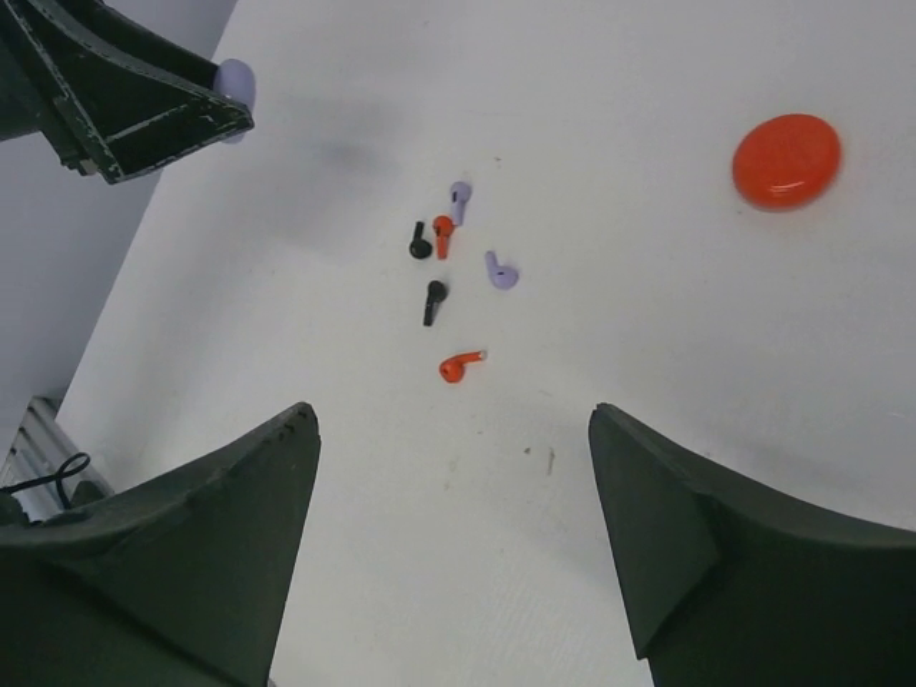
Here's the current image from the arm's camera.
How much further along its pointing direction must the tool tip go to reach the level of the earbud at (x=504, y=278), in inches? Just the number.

7.3

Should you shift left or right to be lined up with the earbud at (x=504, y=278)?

right

